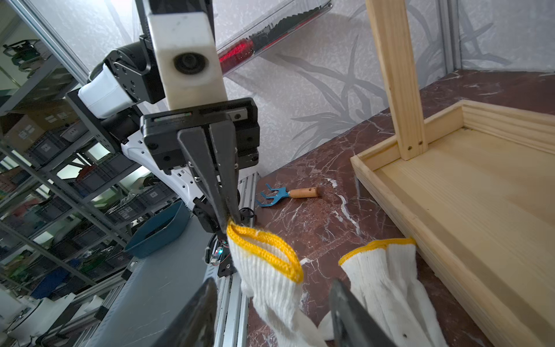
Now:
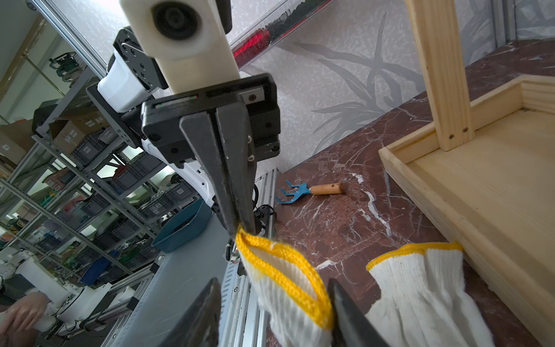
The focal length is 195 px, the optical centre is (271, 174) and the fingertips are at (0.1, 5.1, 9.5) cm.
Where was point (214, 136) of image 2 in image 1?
[208, 147]
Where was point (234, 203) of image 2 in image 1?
[225, 201]
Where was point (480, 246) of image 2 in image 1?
[428, 240]
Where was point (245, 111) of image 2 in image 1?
[233, 127]
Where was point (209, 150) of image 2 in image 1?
[204, 158]
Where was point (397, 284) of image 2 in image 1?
[364, 275]
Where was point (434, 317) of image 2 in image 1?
[392, 301]
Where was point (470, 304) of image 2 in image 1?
[420, 288]
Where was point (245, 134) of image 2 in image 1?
[232, 146]
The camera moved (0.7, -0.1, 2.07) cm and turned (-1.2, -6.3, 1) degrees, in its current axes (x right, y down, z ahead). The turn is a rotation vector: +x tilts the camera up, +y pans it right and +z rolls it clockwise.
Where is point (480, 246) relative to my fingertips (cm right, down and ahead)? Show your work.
Match in image 1: (428, 240)
Lens distortion: small, but non-square pixels can throw off triangulation
Depth ≈ 19.2 cm
Right of the camera ≈ 20.7 cm
Down from the camera ≈ 6.6 cm
From the fingertips = (right, down, depth) − fingertips = (20.7, 6.6, 19.2) − (0.1, 5.1, 9.5) = (20.6, 1.5, 9.7) cm
Between the fingers? no
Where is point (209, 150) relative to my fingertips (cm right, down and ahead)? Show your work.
Match in image 1: (204, 158)
Lens distortion: small
Corrected for the turn = (204, 158) rotated by (1.2, 6.3, -1) degrees = (227, 155)
Shift in x = 227 − 209 = 18 px
Pixels from centre = 227 − 271 = -44 px
Depth = (focal length × move right − pixels from centre × move ahead) / shift = (195 × 0.7 − (-44) × 2.07) / 18 = (136.5 − (-91.08)) / 18 = 227.58 / 18 = 12.6 cm
Right of the camera = (x − centre x) × depth / focal length = (209 − 271) × 12.6 / 195 = -4.0 cm
Down from the camera = (y − centre y) × depth / focal length = (150 − 174) × 12.6 / 195 = -1.6 cm
From the fingertips = (right, down, depth) − fingertips = (-4.0, -1.6, 12.6) − (0.1, 5.1, 9.5) = (-4.1, -6.7, 3.1) cm
Between the fingers? no
